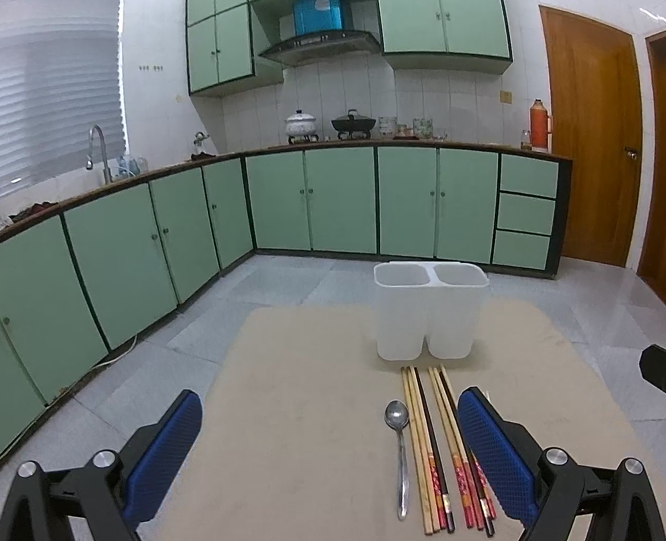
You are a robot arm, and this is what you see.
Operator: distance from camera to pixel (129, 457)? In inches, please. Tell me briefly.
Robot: In this image, the depth of pixel (129, 457) is roughly 2.5in.
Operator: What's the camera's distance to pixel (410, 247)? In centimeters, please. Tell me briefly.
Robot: The z-distance from the camera to pixel (410, 247) is 194.9cm.
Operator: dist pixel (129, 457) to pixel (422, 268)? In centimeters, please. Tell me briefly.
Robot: The real-world distance between pixel (129, 457) and pixel (422, 268) is approximately 40.4cm.
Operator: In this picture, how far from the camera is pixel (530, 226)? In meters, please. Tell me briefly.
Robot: In this image, the depth of pixel (530, 226) is roughly 1.610m.
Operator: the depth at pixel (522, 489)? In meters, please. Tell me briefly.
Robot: Along the camera's viewing axis, pixel (522, 489) is 0.056m out.
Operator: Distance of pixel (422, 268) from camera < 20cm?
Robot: no
